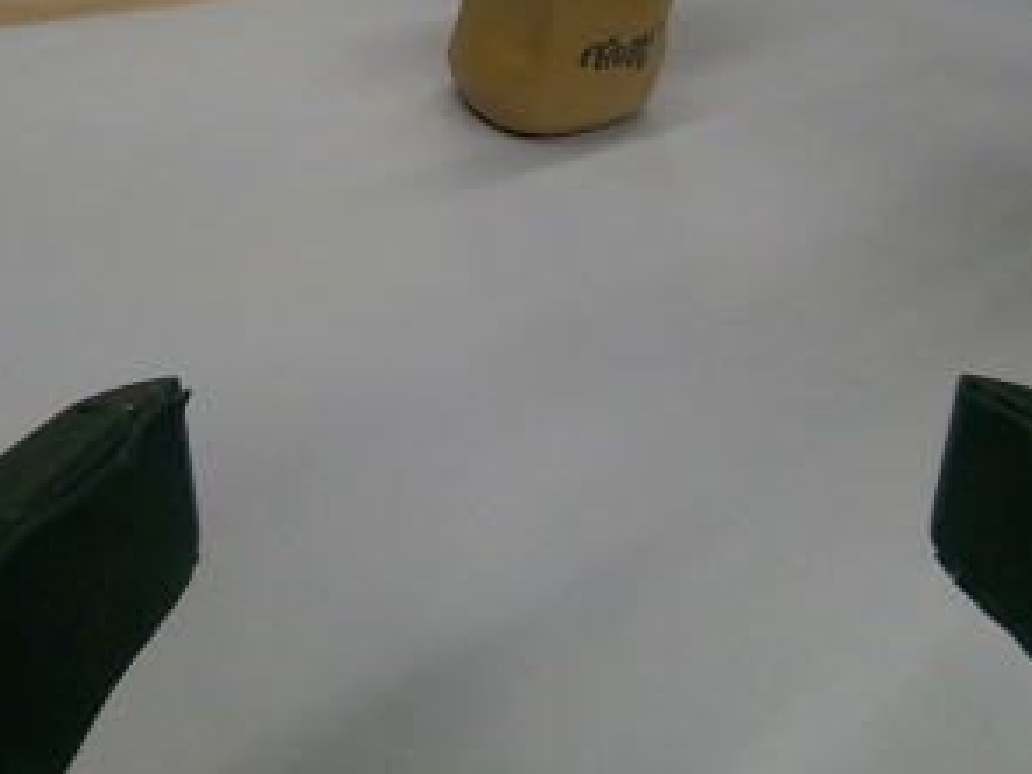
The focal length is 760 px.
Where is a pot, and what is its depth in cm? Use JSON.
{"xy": [554, 40], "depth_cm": 26.3}
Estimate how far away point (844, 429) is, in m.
0.193
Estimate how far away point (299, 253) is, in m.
0.225
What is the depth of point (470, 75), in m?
0.287
